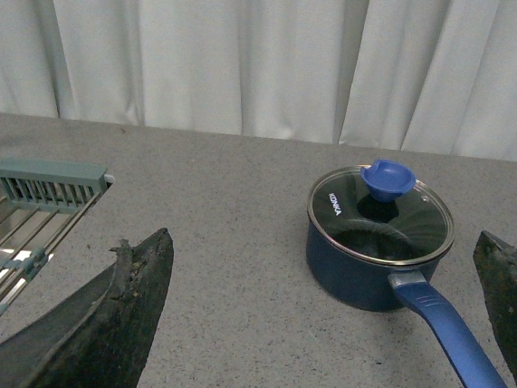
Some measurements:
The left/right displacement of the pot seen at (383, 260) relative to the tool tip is 3.3 inches right.
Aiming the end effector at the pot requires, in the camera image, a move down.
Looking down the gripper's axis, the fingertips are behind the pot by 7.4 inches.
